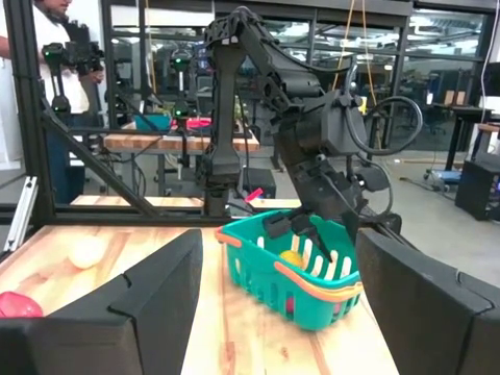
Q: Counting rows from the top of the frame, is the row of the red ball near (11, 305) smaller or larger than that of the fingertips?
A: The row number is larger for the red ball near (11, 305).
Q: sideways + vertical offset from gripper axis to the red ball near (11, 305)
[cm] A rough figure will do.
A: It's 30 centimeters to the left and 21 centimeters down in the gripper's frame.
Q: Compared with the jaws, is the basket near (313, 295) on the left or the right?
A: I'd say right.
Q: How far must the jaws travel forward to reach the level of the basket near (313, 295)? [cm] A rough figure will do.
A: 25 centimeters or so.
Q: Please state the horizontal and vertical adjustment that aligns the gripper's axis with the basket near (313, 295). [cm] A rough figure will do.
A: The in-plane displacement from the gripper axis to the basket near (313, 295) amounts to 6 centimeters to the right and 22 centimeters down.
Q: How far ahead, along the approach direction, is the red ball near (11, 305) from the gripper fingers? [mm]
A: 221 millimeters from the fingertips.
